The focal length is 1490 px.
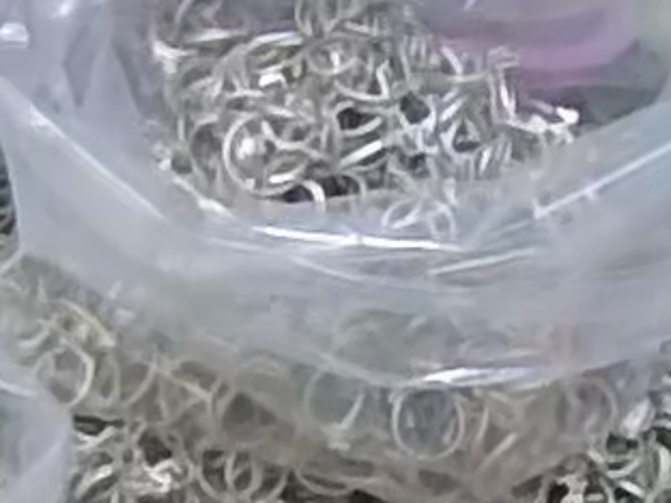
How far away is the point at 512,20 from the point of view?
0.423 m

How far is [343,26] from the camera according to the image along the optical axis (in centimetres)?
41.4

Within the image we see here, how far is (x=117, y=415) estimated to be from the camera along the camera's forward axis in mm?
433

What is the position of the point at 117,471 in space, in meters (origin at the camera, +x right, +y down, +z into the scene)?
(-0.064, 0.065, 0.438)

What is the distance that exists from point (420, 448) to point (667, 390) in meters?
0.125

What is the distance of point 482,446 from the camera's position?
0.395 m

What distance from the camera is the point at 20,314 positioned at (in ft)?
1.466

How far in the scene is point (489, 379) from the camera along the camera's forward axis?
39.9 cm

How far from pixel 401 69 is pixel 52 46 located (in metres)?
0.097

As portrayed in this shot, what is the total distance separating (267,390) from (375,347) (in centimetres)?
3.1

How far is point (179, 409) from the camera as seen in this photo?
435 millimetres

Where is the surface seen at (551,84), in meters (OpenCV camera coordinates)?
(0.071, -0.055, 0.492)

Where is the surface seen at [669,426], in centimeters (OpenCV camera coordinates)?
(11.0, 5.8, 49.1)

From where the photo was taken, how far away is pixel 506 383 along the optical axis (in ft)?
1.307

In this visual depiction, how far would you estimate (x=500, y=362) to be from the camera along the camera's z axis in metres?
0.406
